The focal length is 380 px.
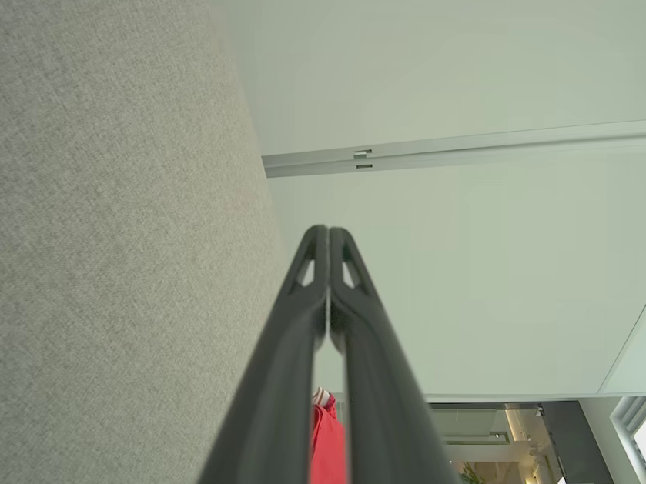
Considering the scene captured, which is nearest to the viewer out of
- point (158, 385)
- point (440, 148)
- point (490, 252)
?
point (158, 385)

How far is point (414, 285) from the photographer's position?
0.97 meters

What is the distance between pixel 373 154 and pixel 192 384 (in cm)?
60.1

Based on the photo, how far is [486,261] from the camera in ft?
2.95

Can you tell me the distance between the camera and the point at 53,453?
0.16 m

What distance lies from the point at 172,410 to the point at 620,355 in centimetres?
125.9

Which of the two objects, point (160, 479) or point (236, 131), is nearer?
point (160, 479)

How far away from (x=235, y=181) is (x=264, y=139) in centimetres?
44.8

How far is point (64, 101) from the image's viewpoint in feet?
0.51

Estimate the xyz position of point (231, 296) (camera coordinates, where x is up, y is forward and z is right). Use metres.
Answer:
(-0.047, 0.323, -0.079)

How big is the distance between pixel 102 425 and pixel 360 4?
2.123ft

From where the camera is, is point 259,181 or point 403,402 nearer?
point 403,402

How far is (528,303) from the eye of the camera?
38.40 inches

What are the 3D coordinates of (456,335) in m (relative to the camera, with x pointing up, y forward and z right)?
(-0.259, 1.071, 0.373)

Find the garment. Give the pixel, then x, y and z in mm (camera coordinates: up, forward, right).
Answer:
(326, 455), at (-311, 559, 5)

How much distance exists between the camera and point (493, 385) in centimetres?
120.0

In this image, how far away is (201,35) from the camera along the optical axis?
0.909ft

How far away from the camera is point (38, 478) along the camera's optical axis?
0.503 feet
